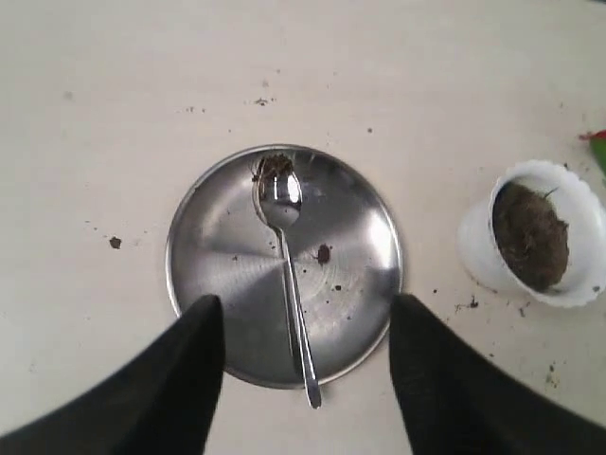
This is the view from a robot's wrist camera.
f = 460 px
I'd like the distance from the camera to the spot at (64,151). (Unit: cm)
around 36.4 cm
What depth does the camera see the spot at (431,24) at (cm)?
around 51.1 cm
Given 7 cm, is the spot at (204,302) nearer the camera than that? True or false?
false
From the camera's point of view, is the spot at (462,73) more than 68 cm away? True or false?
false
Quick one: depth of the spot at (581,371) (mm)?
around 451 mm
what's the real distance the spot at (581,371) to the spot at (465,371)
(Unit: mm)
around 460 mm
